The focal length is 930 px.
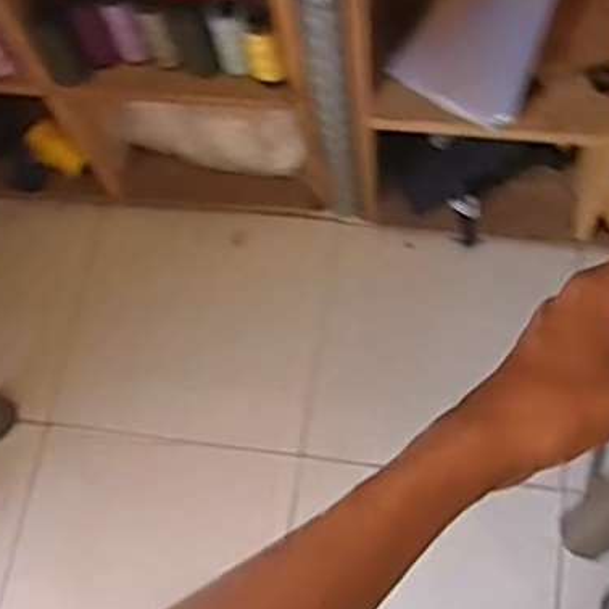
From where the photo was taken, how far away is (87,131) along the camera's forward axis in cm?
147.2

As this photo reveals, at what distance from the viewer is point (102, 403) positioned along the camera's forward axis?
5.058ft

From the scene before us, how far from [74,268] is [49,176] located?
159 millimetres

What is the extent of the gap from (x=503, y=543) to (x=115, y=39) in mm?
882

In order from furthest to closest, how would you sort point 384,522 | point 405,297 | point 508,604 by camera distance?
point 405,297 > point 508,604 > point 384,522

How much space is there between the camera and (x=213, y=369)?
1.537 metres

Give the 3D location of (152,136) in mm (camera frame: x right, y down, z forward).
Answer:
(-229, -254, 1442)

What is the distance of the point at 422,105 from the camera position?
3.970ft

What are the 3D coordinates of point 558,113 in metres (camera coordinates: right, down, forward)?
(0.334, -0.251, 1.209)

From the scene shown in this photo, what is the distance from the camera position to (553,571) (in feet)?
4.254

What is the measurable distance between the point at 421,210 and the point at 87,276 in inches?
22.26

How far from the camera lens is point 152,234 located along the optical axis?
1594mm

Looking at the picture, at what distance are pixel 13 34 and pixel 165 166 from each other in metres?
0.426

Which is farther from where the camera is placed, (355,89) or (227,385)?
(227,385)

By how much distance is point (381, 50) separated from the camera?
4.006 feet

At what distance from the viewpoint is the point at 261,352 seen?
1525 millimetres

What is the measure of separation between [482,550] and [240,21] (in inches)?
32.31

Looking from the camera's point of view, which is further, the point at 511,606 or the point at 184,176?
the point at 184,176

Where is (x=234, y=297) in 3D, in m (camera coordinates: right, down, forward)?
(-0.115, -0.012, 1.561)

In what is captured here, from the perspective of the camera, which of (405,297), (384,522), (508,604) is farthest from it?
(405,297)

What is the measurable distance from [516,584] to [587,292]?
1043mm

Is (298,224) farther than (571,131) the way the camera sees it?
Yes

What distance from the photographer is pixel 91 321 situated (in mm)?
1570
